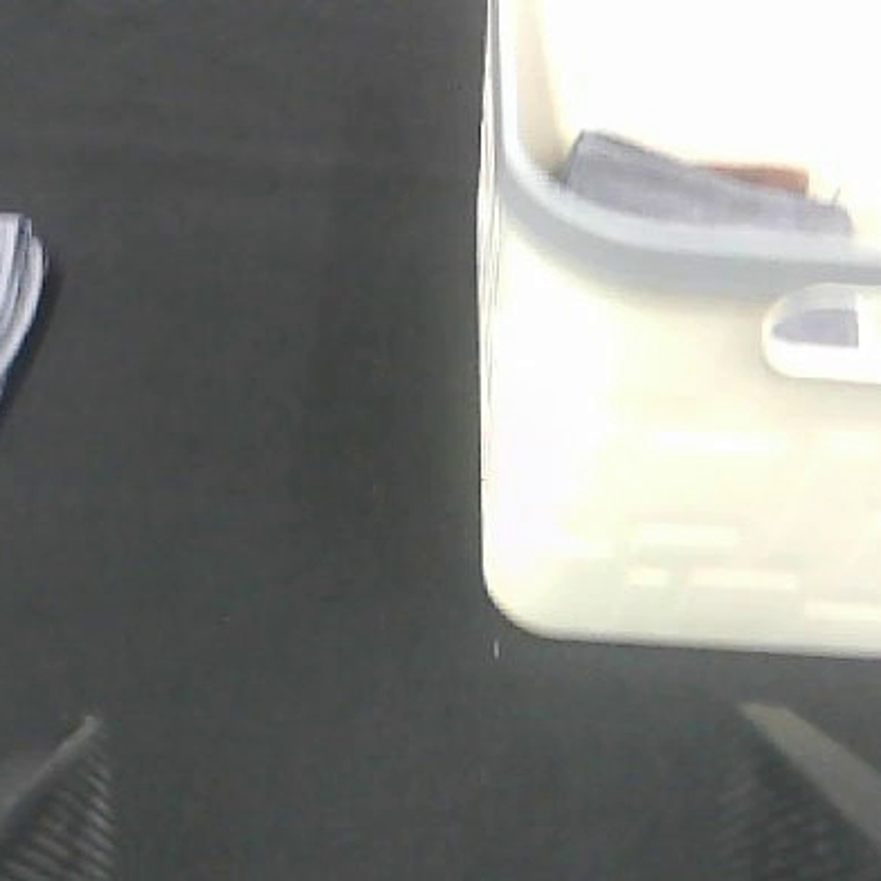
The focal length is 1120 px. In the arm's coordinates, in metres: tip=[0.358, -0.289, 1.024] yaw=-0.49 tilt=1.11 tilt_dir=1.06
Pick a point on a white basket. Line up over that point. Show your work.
White basket: at (769, 495)
Going straight down, the gripper lands: below the picture
Gap right in the picture ≈ 0.139 m
Gap up in the picture ≈ 0.207 m
Picture right, in the arm's axes = (cos(yaw), sin(yaw)) = (cos(-0.49), sin(-0.49)) = (0.882, -0.471)
Picture up, in the arm's axes = (-sin(yaw), cos(yaw)) = (0.471, 0.882)
Move = gap right × picture right + gap up × picture up = 0.139 × (0.882, -0.471) + 0.207 × (0.471, 0.882) = (0.220, 0.117) m
Target = tip + move = (0.358, -0.289) + (0.220, 0.117) = (0.578, -0.172) m
Length of the move = √(0.220² + 0.117²) = 0.249 m
Already lined up (within 0.02 m)? 0.249 ≥ 0.02, so no
